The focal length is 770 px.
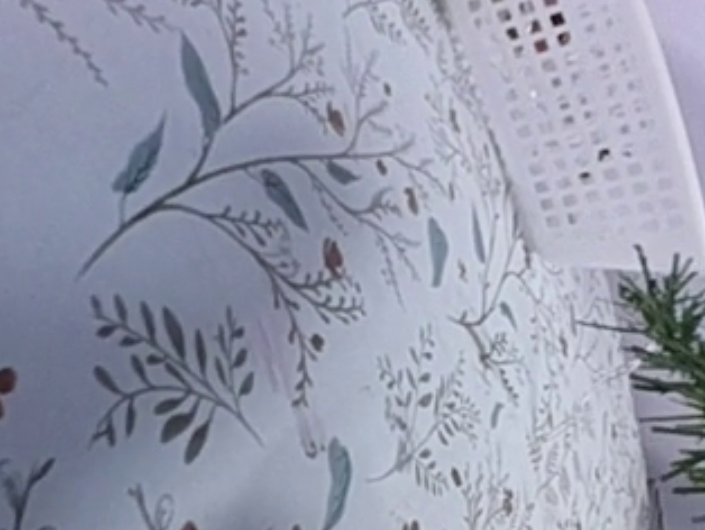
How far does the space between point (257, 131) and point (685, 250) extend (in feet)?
0.879

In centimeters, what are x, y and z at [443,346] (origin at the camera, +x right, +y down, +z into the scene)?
(3.5, 3.1, 29.0)

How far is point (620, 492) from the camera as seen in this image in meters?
0.586

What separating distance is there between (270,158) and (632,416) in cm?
59.9

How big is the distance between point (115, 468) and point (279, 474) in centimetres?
5.4

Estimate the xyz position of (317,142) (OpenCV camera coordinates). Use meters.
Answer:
(-0.010, -0.038, 0.236)

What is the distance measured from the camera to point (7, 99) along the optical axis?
13.1cm

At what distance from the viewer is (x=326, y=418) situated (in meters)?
0.203

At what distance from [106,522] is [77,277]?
0.151 feet

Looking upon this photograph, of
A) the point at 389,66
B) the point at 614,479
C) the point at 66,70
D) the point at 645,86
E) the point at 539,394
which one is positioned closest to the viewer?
the point at 66,70

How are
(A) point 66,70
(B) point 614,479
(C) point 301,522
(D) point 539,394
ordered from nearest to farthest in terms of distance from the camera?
(A) point 66,70
(C) point 301,522
(D) point 539,394
(B) point 614,479

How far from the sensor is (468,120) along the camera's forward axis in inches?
15.66

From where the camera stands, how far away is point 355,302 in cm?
23.4

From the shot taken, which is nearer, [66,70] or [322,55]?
[66,70]

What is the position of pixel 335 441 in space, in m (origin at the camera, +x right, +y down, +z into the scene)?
(-0.004, 0.048, 0.204)

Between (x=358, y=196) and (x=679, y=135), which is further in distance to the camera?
(x=679, y=135)

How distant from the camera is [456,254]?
328 millimetres

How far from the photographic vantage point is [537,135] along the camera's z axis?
1.349 feet

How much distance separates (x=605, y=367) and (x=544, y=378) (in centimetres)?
21.4

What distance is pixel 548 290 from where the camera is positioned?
0.473 m

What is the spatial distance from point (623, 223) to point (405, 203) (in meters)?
0.169

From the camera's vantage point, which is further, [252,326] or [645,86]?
[645,86]

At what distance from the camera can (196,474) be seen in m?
0.152
